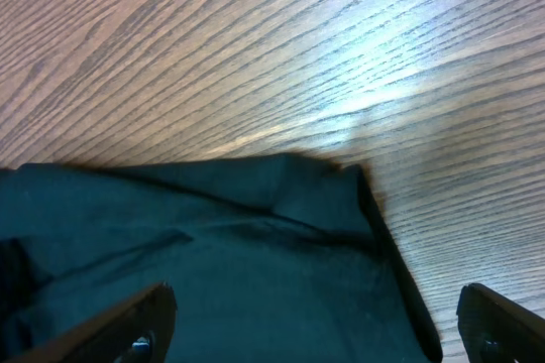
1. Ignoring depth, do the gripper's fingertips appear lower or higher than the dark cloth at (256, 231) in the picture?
Lower
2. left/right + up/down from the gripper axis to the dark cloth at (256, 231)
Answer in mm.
Left 45 millimeters, down 66 millimeters
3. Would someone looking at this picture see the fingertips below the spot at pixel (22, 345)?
No
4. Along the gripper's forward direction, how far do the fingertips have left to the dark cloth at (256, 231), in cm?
13.6 centimeters
